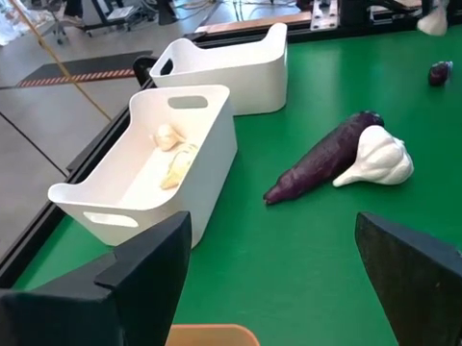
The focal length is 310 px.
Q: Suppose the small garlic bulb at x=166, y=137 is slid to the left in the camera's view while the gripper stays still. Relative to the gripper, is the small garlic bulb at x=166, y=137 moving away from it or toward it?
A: away from it
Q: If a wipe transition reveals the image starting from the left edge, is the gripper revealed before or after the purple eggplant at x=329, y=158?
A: before
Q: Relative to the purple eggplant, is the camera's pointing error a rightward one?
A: no
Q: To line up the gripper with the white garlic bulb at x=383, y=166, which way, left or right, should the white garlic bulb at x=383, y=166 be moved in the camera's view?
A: left
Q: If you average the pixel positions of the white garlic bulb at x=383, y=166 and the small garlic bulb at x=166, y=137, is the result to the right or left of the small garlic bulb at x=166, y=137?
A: right
